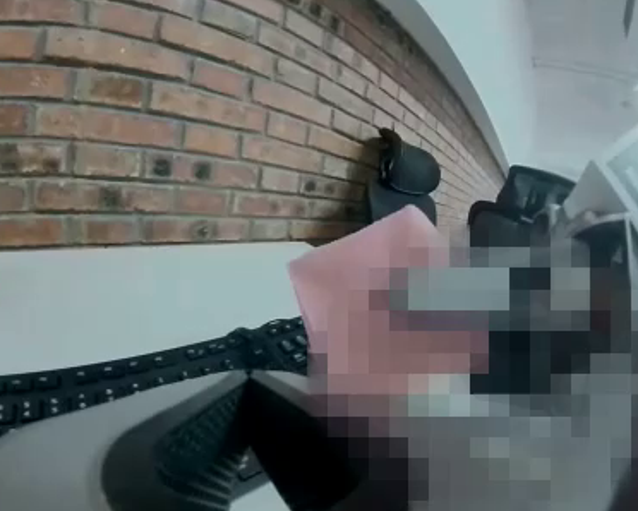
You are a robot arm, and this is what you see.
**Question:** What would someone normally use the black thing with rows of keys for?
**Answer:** Typing on a computer.

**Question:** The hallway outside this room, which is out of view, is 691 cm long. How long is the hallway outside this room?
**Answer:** The hallway is 691 cm long.

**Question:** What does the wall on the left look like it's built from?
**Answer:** It looks like it's built from bricks.

**Question:** Estimate the camera's range to the point at (165,105). Give it in cm. Use a full sentence.
**Answer:** The point at (165,105) is at a depth of 33.7 centimetres.

**Question:** what is distance of the keyboard at (64,388) to the camera
Give it in cm. Use a full sentence.
**Answer:** The keyboard at (64,388) appears at a camera distance of 10.8 centimetres.

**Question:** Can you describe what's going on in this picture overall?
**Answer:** A tilted, wide-angle view shows an office-like space with a dark gripper at the bottom edge, a keyboard on a pale desk and a pink square of material. Behind them are dark chairs and a wall, and much of the lower right is hidden by pixelation.

**Question:** How distant is the point at (312,16) from the keyboard at (64,388) in cm? Use a full sentence.
**Answer:** The real-world distance between the keyboard at (64,388) and the point at (312,16) is approximately 74.9 centimetres.

